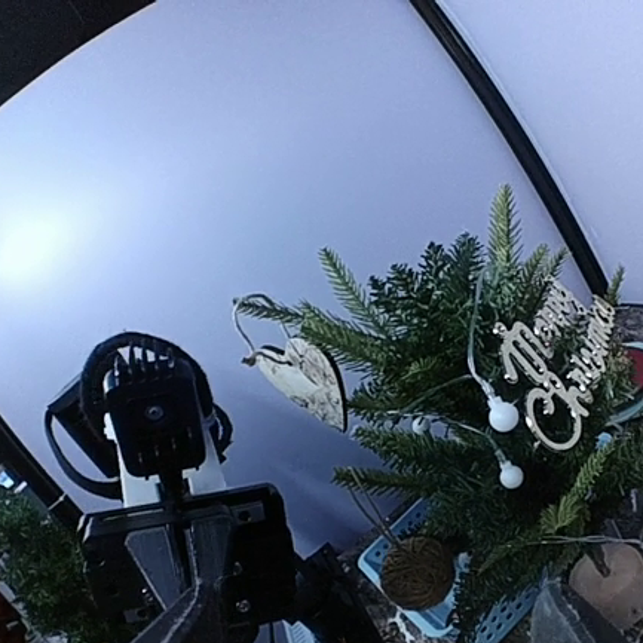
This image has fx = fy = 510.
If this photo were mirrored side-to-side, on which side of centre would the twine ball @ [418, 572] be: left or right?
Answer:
left
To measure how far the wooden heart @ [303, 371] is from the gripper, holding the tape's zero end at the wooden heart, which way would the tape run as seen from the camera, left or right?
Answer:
right
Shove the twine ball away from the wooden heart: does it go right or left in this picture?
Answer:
right
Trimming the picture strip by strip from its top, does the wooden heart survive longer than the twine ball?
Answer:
no
